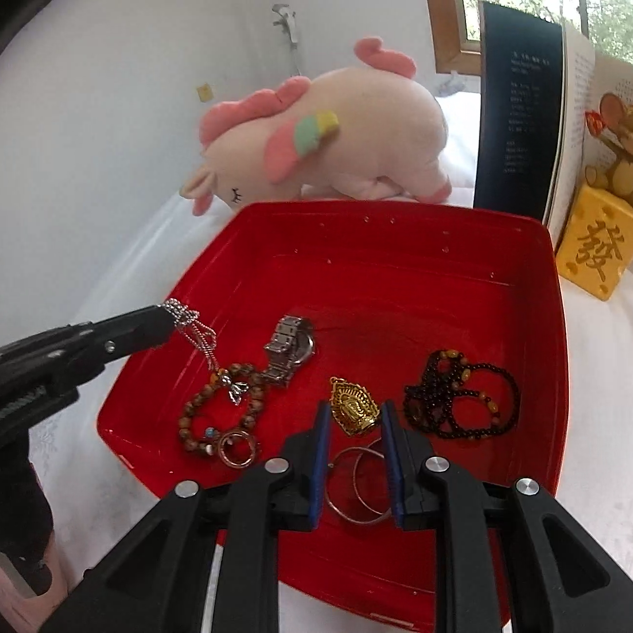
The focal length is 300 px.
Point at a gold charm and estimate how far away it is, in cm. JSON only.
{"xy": [354, 409], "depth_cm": 12.2}
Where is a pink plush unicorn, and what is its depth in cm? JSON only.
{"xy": [364, 133], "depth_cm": 23.6}
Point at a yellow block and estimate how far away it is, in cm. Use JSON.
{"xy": [600, 264], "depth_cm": 18.3}
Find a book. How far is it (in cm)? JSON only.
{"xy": [530, 163], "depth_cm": 17.5}
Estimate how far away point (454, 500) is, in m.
0.06
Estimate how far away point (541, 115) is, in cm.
14.1
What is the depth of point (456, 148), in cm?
37.6
